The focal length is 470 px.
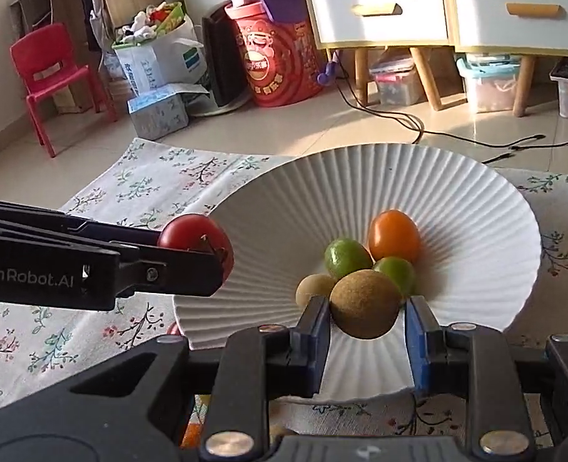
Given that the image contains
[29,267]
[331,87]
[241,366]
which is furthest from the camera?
[331,87]

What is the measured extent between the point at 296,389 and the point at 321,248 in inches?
8.27

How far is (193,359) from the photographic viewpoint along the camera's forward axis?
9.0cm

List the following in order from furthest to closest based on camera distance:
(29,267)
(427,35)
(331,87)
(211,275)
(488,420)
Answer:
(331,87) → (427,35) → (211,275) → (29,267) → (488,420)

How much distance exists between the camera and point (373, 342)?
22.5cm

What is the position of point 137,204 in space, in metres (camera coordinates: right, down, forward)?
(-0.145, -0.024, 0.444)

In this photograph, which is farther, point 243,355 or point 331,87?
point 331,87

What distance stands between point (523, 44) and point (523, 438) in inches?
40.97

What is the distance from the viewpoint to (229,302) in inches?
10.31

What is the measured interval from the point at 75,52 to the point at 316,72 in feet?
3.981

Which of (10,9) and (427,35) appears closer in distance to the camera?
(427,35)

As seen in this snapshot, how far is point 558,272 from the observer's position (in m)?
0.235

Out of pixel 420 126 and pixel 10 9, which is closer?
pixel 420 126

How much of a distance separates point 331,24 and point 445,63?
314 millimetres

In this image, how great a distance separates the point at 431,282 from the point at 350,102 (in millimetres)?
1110

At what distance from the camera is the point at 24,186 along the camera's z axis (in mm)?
1549

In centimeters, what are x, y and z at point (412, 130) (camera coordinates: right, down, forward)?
(31.0, -24.4, 108.5)

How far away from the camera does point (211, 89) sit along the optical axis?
1.508m

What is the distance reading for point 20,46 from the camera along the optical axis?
1659 mm

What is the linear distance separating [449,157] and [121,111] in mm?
1775

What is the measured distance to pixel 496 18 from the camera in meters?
0.860

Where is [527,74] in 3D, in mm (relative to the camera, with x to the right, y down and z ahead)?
(555, -362, 927)

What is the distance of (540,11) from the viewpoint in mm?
783
